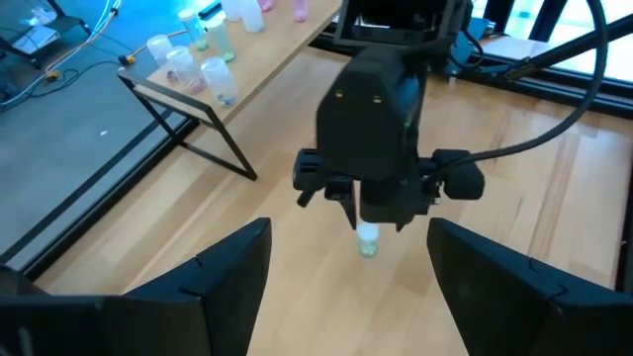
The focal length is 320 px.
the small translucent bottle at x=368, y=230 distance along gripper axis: 261 mm
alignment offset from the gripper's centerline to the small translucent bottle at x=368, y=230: 51 mm right, then 141 mm down
